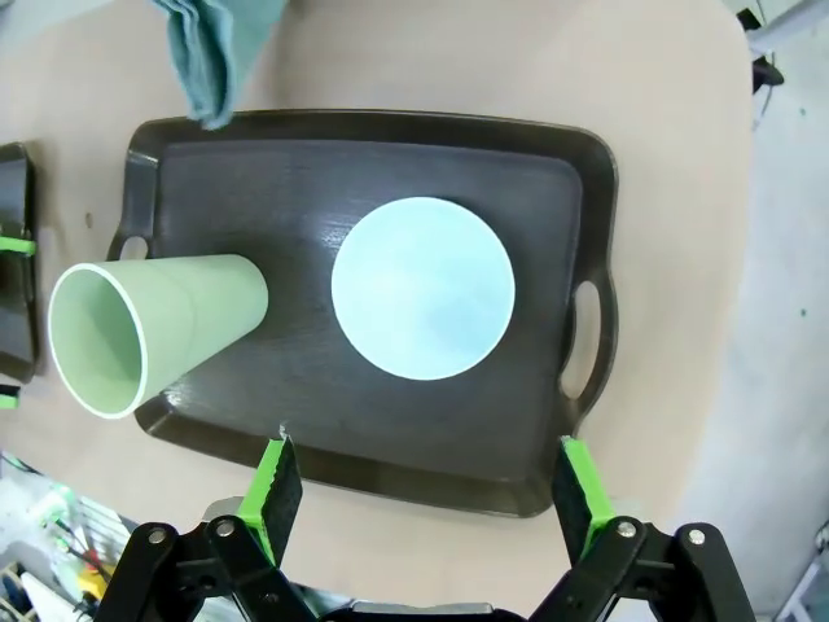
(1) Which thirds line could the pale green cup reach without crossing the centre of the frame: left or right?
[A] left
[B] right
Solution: [A] left
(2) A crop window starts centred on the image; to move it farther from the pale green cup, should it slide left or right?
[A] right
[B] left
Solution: [A] right
